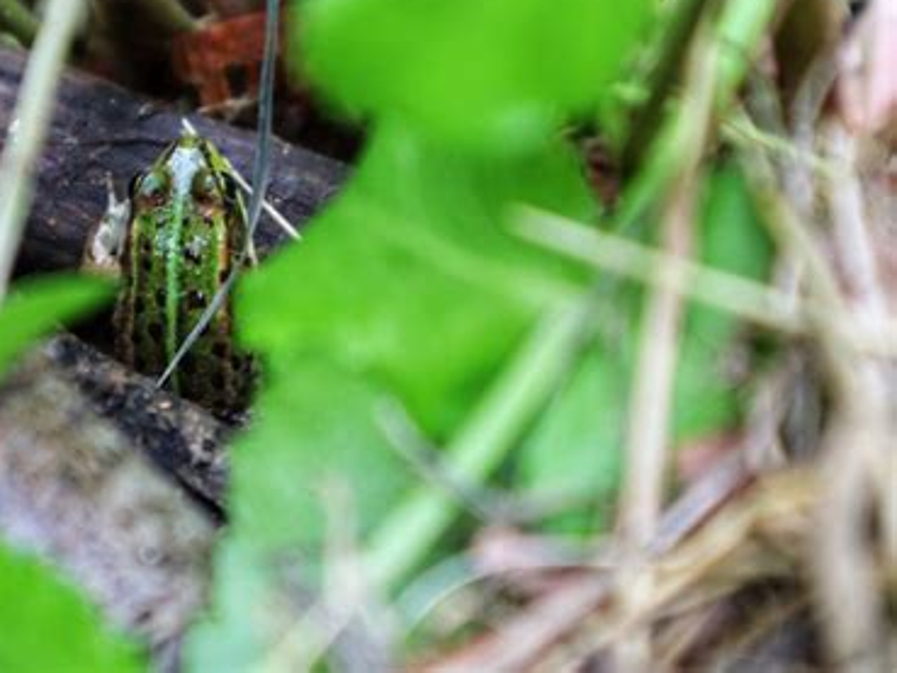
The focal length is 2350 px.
Before I go further, how long is the green frog?
a. 7.5 cm b. 15.4 cm c. 3.6 cm
a. 7.5 cm
Width across the green stem at column 475, row 448, please. Give it in centimetres.
0.8 cm
What's the distance between the large blurred leaf at column 421, row 270 and the fallen log at column 81, row 132?
a. 22.1 cm b. 14.7 cm c. 49.7 cm d. 33.1 cm
a. 22.1 cm
I'd like the distance from the camera to the green stem at column 475, row 448.
a. 38.4 cm b. 24.3 cm
a. 38.4 cm
